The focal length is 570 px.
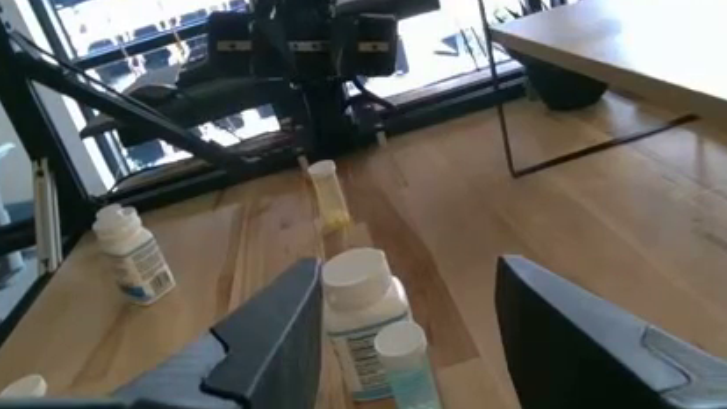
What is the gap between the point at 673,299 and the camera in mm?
354

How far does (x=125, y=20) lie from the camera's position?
3.212 m

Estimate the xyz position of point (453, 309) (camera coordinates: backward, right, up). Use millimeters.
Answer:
(-402, 63, -73)

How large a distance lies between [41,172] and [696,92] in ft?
2.302

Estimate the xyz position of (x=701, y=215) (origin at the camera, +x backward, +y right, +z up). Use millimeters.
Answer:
(-422, 251, -8)

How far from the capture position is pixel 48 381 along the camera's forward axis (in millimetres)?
457

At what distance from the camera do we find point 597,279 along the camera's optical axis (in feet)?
1.278

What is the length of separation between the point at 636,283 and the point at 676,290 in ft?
0.080

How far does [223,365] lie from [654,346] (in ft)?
0.169

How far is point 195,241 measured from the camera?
0.626 metres

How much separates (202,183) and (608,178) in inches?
19.63

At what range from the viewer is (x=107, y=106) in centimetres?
70.1

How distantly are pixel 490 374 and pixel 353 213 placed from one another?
274 mm

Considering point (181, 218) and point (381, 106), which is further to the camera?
point (381, 106)

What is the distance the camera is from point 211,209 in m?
0.694

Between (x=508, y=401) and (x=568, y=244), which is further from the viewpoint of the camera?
(x=568, y=244)

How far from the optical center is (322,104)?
730 millimetres

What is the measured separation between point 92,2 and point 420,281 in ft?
10.998

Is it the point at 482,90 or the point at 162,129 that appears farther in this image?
the point at 482,90

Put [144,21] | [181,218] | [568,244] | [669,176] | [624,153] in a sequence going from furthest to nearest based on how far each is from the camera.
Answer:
[144,21] > [181,218] > [624,153] > [669,176] > [568,244]

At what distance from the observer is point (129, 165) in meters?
0.893

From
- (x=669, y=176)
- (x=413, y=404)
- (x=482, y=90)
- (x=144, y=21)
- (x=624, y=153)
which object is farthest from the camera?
(x=144, y=21)

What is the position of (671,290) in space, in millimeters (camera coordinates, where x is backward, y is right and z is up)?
(-360, 194, -54)
